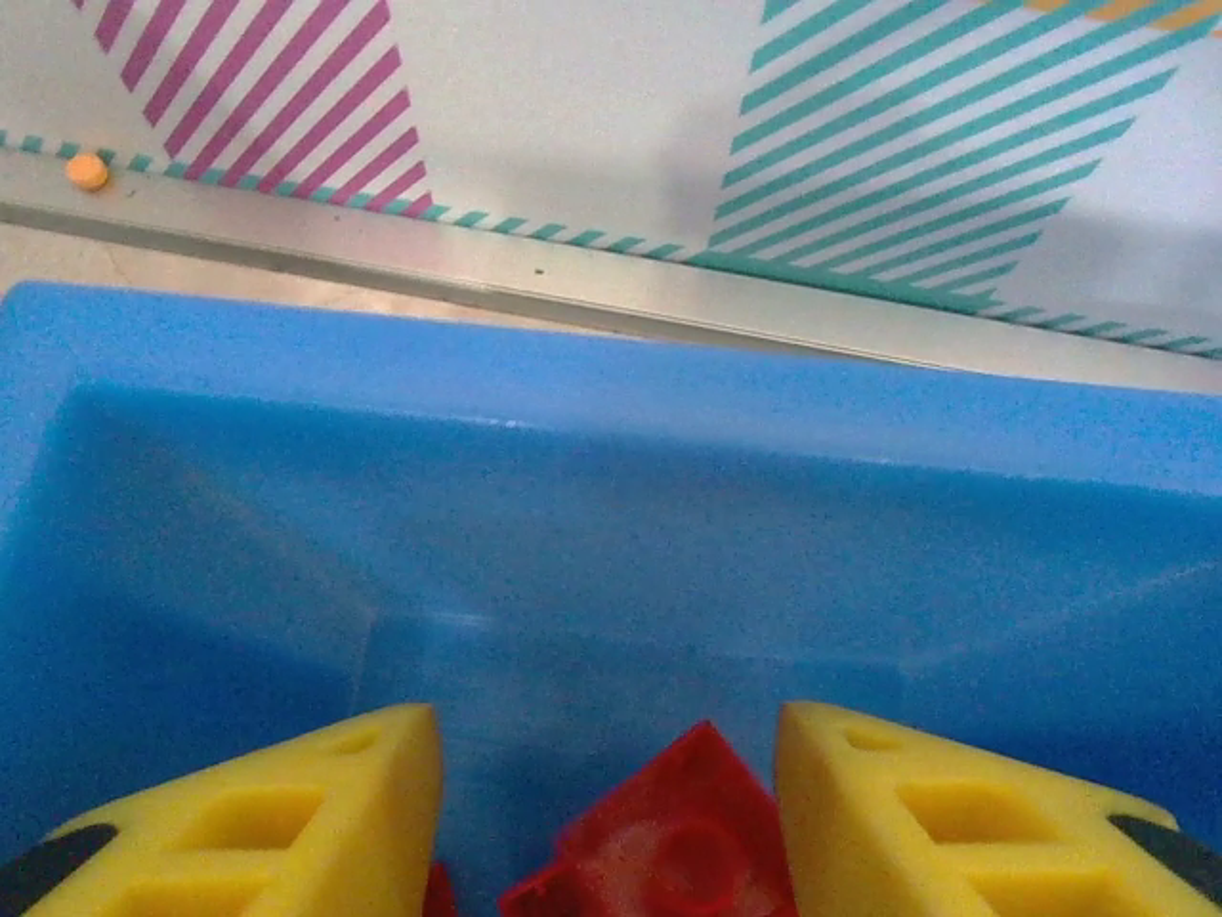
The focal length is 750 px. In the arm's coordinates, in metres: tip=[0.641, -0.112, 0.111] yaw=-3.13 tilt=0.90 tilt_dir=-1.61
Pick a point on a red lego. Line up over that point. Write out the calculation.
Red lego: pixel (613, 868)
Where the gripper would land: (583, 773)
Offset right in the image ≈ 0.004 m
Offset up in the image ≈ -0.016 m
Image right, in the arm's axes = (cos(yaw), sin(yaw)) = (cos(-3.13), sin(-3.13)) = (-1.000, -0.012)
Image up, in the arm's axes = (-sin(yaw), cos(yaw)) = (0.012, -1.000)
Move = offset right * image right + offset up * image up = 0.004 * (-1.000, -0.012) + (-0.016) * (0.012, -1.000) = (-0.004, 0.016) m
Goal = tip + move = (0.641, -0.112) + (-0.004, 0.016) = (0.637, -0.096) m
Length of the move = sqrt((-0.004)^2 + 0.016^2) = 0.016 m
Lined up to begin with (within 0.02 m)? 0.016 < 0.02, so yes
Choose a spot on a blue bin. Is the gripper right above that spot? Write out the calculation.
Blue bin: pixel (270, 581)
Where the gripper would land: (583, 773)
Offset right in the image ≈ -0.053 m
Offset up in the image ≈ 0.027 m
Image right, in the arm's axes = (cos(yaw), sin(yaw)) = (cos(-3.13), sin(-3.13)) = (-1.000, -0.012)
Image up, in the arm's axes = (-sin(yaw), cos(yaw)) = (0.012, -1.000)
Move = offset right * image right + offset up * image up = -0.053 * (-1.000, -0.012) + 0.027 * (0.012, -1.000) = (0.053, -0.026) m
Goal = tip + move = (0.641, -0.112) + (0.053, -0.026) = (0.694, -0.138) m
Length of the move = sqrt(0.053^2 + (-0.026)^2) = 0.059 m
Lined up (within 0.02 m)? 0.059 >= 0.02, so no
